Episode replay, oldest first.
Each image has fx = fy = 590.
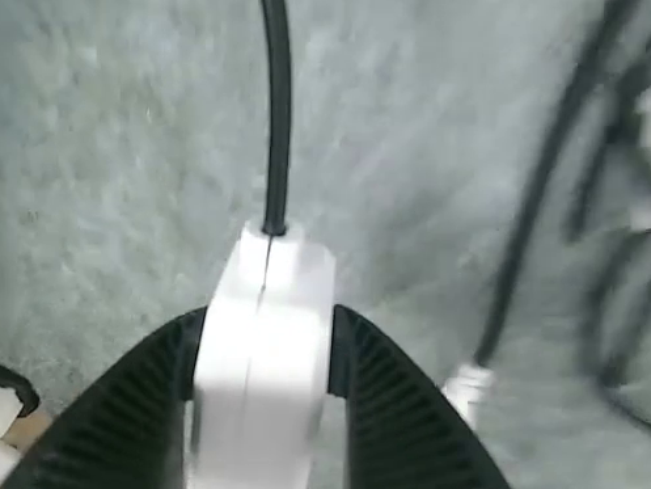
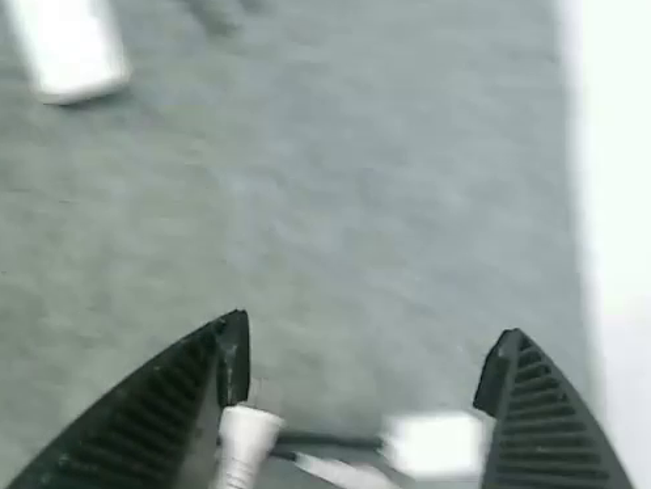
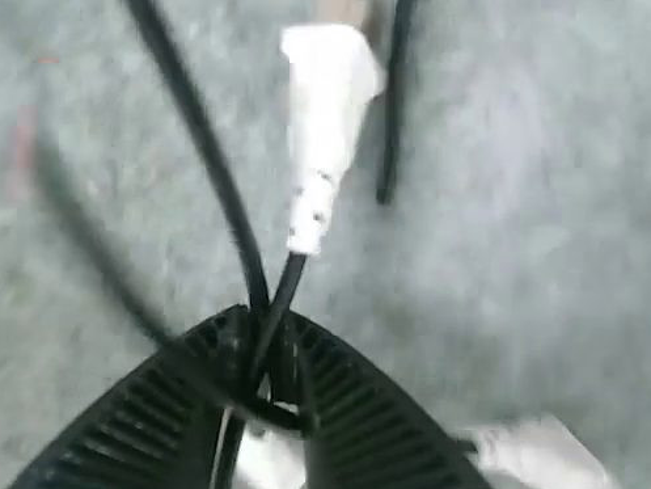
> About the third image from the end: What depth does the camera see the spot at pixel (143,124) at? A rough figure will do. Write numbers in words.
one hundred sixty-three millimetres
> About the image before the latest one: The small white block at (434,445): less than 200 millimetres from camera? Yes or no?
no
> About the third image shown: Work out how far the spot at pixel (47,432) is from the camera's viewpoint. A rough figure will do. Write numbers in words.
one hundred eighty-eight millimetres
